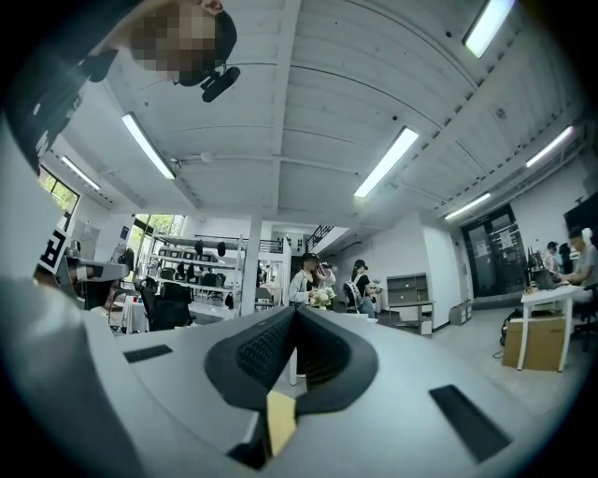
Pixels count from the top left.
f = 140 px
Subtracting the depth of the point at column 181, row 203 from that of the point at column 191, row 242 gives -0.55 meters.
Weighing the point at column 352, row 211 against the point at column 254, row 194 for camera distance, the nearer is the point at column 254, row 194.
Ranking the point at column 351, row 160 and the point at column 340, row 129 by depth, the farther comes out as the point at column 351, row 160.
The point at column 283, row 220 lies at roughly 3.25 meters from the camera.
